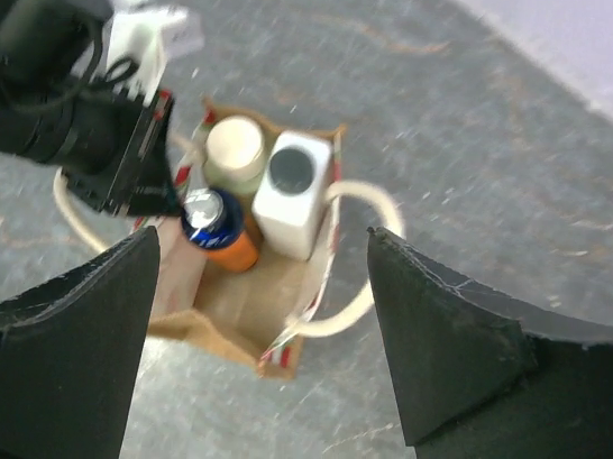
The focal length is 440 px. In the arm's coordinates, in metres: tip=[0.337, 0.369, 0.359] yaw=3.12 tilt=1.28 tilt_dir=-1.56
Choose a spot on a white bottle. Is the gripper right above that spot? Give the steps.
White bottle: at (287, 205)
Spot straight below the gripper: (291, 329)
Offset right in the image ≈ 0.003 m
Offset up in the image ≈ 0.077 m
Image right, in the arm's axes = (cos(yaw), sin(yaw)) = (cos(3.12), sin(3.12)) = (-1.000, 0.022)
Image up, in the arm's axes = (-sin(yaw), cos(yaw)) = (-0.022, -1.000)
Move = offset right * image right + offset up * image up = 0.003 * (-1.000, 0.022) + 0.077 * (-0.022, -1.000) = (-0.005, -0.077) m
New position = tip + move = (0.337, 0.369) + (-0.005, -0.077) = (0.332, 0.292) m
Length of the move = sqrt((-0.005)^2 + (-0.077)^2) = 0.077 m
Lined up (within 0.02 m)? 0.077 >= 0.02, so no
